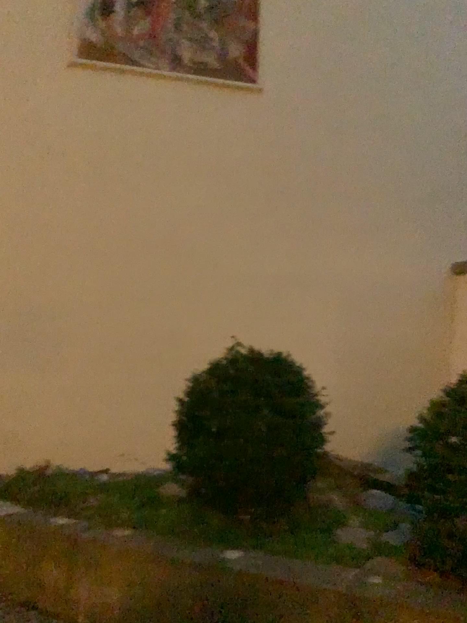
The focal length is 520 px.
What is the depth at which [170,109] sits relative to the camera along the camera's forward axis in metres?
4.91

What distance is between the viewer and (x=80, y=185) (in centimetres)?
467

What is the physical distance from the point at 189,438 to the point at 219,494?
1.19 feet

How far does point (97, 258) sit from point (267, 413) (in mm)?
2519

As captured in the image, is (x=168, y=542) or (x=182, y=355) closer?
(x=168, y=542)

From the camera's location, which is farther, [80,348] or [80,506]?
[80,348]

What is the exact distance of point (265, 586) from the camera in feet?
7.98

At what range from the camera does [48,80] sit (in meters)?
4.66

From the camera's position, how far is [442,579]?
7.52 ft

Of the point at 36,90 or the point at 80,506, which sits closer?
the point at 80,506

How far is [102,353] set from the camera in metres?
4.64

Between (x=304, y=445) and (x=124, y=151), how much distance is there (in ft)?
10.5

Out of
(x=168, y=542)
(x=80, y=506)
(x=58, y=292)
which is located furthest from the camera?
(x=58, y=292)

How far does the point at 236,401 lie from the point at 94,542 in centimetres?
116

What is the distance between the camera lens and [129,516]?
10.3ft

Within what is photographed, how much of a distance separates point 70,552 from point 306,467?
1.49 m

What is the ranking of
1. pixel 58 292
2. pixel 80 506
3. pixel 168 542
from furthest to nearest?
pixel 58 292, pixel 80 506, pixel 168 542

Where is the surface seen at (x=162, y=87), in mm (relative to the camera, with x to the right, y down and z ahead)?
(-652, -2035, 4891)

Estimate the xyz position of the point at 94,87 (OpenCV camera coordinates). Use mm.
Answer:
(-1253, -1975, 4746)

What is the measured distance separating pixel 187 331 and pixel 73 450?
1432mm

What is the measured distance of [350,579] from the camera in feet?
7.65

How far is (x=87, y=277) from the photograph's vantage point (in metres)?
4.64

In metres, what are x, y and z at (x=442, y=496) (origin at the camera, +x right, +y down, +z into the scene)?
(0.97, 0.88, 2.40)
